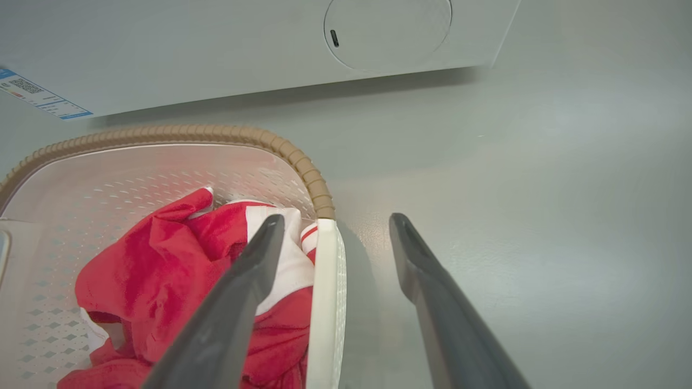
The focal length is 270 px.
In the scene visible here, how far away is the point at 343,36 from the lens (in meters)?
0.202

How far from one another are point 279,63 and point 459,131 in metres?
0.199

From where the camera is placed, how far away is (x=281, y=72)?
0.235m

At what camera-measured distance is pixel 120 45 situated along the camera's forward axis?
204 millimetres

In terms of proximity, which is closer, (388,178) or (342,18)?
(342,18)

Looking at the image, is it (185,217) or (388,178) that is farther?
(388,178)

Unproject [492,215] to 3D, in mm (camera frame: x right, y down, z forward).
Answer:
(146, 1, 264)

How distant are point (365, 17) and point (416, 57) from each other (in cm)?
5.7

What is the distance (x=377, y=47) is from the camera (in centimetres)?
21.1

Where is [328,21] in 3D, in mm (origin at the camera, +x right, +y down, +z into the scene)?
(-12, -140, 190)

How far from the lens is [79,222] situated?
0.249 meters

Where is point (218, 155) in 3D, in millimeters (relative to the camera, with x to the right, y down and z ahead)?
(-101, -46, 210)

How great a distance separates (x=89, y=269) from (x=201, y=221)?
0.340 feet

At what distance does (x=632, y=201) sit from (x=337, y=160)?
0.297 meters

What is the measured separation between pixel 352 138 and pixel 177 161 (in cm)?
18.5

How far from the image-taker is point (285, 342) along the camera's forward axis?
19.4cm

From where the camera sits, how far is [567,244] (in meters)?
0.243

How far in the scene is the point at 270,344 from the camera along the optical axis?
19.1 cm

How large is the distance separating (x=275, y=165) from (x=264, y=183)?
0.031 m

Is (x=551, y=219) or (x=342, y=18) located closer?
(x=342, y=18)

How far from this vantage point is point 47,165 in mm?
213
